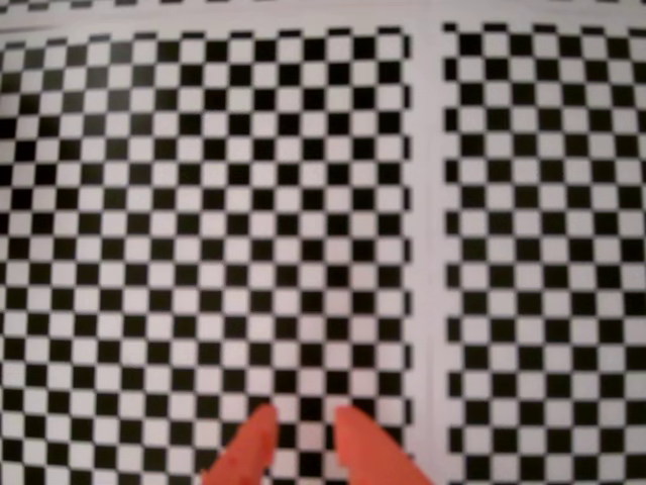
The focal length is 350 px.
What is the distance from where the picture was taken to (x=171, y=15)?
8.8 cm

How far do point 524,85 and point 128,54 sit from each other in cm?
10.1

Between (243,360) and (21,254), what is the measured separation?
0.205 ft

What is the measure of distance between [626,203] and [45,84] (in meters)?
0.15

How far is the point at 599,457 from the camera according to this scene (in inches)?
3.50

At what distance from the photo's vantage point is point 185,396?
8.9 cm

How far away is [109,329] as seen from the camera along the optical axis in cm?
8.9

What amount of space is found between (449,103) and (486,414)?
8.0 centimetres

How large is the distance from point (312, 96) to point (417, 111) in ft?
0.09

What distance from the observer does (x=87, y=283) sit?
3.49 inches

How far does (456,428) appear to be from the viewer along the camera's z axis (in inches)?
3.52

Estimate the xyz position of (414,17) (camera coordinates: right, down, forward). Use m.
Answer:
(0.024, -0.059, 0.090)

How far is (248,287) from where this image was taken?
8.9 centimetres

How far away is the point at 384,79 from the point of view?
0.296 feet

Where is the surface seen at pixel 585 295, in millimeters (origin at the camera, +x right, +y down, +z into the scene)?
(68, 12, 90)

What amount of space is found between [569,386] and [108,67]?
142mm

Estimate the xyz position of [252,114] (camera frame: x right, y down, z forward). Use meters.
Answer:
(-0.017, -0.034, 0.090)

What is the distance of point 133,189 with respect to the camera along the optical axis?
0.09 metres
